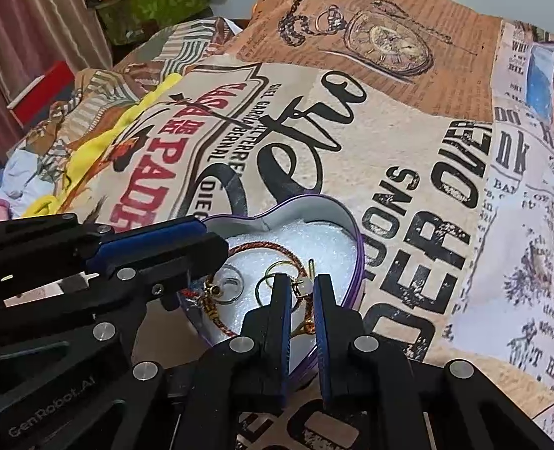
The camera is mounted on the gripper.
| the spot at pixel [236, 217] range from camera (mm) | 174 |
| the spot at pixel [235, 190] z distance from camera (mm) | 211 |
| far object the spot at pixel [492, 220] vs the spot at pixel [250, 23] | spot at pixel [250, 23] |
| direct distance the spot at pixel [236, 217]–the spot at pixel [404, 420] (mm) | 140 |
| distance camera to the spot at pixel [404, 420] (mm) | 51 |
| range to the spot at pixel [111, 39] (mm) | 1279 |
